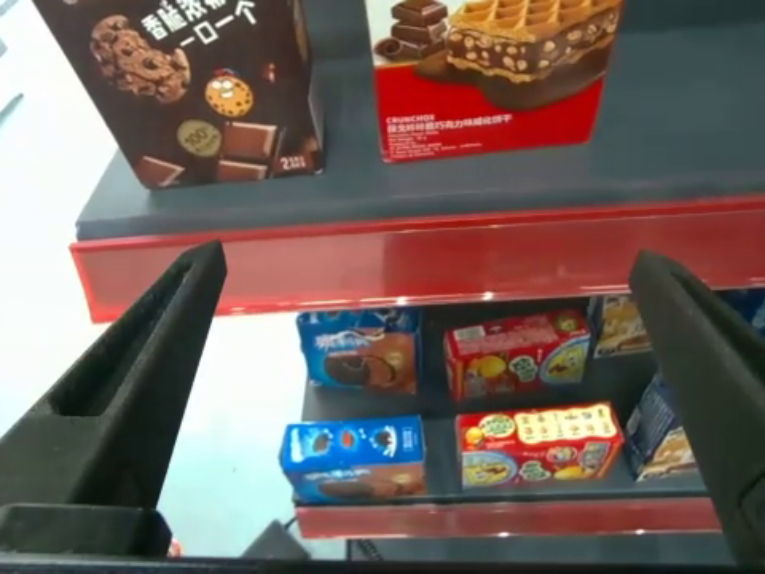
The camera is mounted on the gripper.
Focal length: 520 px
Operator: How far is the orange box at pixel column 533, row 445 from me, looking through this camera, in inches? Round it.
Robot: about 18 inches
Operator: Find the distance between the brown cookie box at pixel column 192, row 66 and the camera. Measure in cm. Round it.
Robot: about 20 centimetres
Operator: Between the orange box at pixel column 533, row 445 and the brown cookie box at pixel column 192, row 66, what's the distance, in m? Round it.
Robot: about 0.40 metres
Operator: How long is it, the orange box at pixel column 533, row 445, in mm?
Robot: about 141 millimetres
